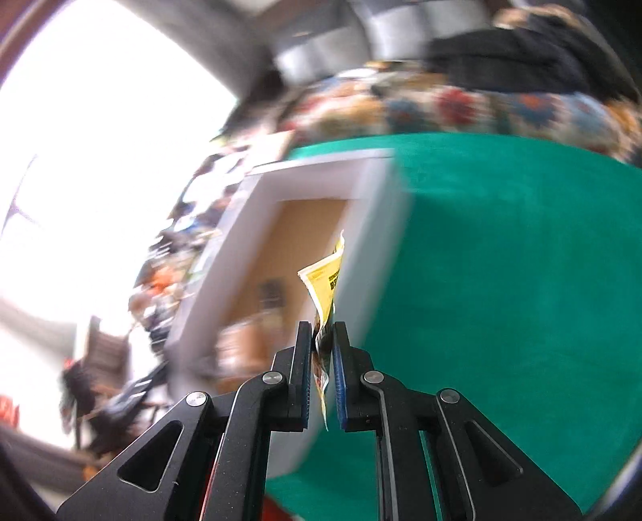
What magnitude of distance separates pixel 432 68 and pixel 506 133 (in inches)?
13.44

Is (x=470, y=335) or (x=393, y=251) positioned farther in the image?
(x=393, y=251)

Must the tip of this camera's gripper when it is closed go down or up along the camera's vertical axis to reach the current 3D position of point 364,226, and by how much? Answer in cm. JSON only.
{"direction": "up", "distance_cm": 8.3}

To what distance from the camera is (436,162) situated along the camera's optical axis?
1.231 ft

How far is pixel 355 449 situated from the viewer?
0.258 metres

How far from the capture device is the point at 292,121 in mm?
952

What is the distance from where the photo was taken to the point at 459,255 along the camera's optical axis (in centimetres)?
29.6

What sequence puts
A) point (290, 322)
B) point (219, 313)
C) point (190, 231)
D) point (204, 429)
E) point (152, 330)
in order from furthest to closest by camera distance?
point (190, 231), point (152, 330), point (219, 313), point (290, 322), point (204, 429)

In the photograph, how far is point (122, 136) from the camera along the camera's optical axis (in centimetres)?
117.5

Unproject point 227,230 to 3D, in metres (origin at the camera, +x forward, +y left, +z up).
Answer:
(0.479, 0.184, 0.072)

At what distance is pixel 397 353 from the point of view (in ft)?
0.956

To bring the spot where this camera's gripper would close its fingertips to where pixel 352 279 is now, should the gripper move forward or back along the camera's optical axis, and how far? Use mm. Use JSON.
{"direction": "forward", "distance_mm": 159}

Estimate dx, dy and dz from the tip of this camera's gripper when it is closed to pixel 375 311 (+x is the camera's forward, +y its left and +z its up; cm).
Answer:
(20.5, -7.9, -2.8)

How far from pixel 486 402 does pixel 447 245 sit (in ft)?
0.704

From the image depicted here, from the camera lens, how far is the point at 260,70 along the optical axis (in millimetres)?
1221

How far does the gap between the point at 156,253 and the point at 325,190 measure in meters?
0.691

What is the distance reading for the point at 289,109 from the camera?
3.285ft

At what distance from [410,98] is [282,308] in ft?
2.329

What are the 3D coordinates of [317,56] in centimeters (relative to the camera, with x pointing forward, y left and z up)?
(90.0, -0.1, 102.8)

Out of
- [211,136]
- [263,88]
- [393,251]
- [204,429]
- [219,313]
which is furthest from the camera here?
[211,136]

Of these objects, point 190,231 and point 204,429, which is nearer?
point 204,429

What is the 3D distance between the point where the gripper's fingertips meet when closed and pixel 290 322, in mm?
291

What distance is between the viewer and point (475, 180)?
31.9 cm

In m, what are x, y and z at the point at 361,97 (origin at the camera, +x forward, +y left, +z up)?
(0.746, -0.159, 0.613)

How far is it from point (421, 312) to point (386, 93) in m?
0.753

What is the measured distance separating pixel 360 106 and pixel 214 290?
0.745 metres

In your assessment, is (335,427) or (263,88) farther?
(263,88)
